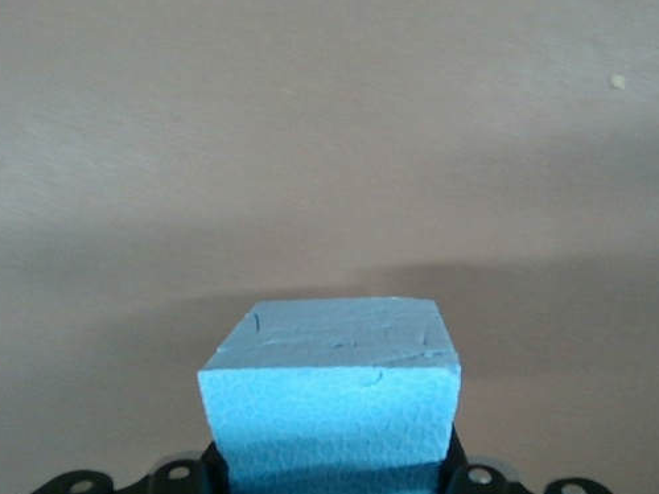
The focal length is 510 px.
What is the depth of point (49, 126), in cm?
22.5
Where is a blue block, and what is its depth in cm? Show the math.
Pixel: (332, 395)
Opposite edges: (213, 432), (449, 432)
Size in the image = 449 − 213 = 236 px
True size ≈ 5.6 cm
Distance = focal length × true size / size in the image = 510 × 5.6 / 236 = 12.1 cm
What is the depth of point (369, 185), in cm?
23.2
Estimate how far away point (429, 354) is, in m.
0.13
